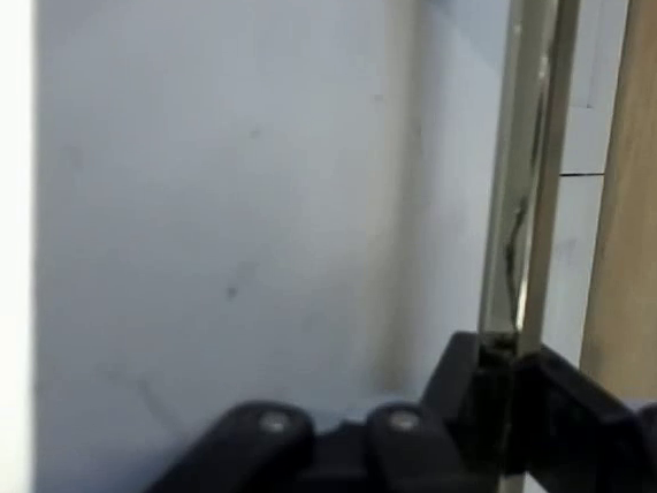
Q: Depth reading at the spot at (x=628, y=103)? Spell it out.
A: eighty centimetres
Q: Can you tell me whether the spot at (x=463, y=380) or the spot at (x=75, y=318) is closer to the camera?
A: the spot at (x=75, y=318)
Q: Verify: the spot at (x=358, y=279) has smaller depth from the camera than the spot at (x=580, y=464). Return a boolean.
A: false
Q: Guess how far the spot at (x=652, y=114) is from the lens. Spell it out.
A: seventy-nine centimetres
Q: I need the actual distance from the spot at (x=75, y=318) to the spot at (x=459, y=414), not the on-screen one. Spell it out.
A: six centimetres
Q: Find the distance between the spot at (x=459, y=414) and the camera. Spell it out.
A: thirteen centimetres
